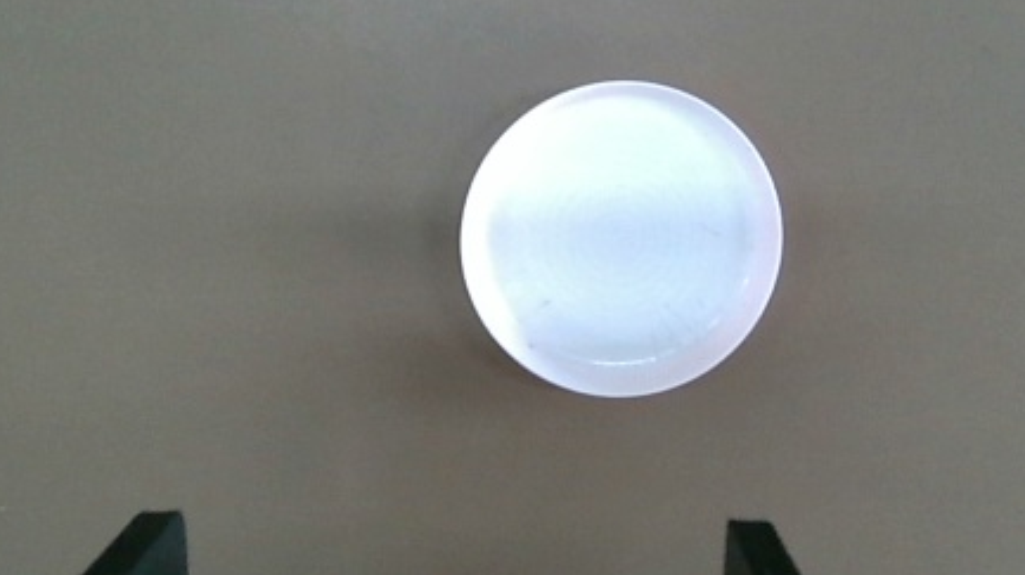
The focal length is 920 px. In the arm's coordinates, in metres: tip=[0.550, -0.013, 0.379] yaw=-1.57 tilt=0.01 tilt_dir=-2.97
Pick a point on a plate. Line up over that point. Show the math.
Plate: pixel (621, 221)
Going straight down, the gripper lands at: (497, 225)
Error right in the picture ≈ 0.073 m
Error up in the picture ≈ 0.001 m
Picture right, in the arm's axes = (cos(yaw), sin(yaw)) = (cos(-1.57), sin(-1.57)) = (0.001, -1.000)
Picture up, in the arm's axes = (-sin(yaw), cos(yaw)) = (1.000, 0.001)
Move = error right * picture right + error up * picture up = 0.073 * (0.001, -1.000) + 0.001 * (1.000, 0.001) = (0.001, -0.073) m
Target = tip + move = (0.550, -0.013) + (0.001, -0.073) = (0.551, -0.086) m
Distance to move = sqrt(0.001^2 + (-0.073)^2) = 0.073 m
Lined up already (within 0.02 m)? 0.073 >= 0.02, so no
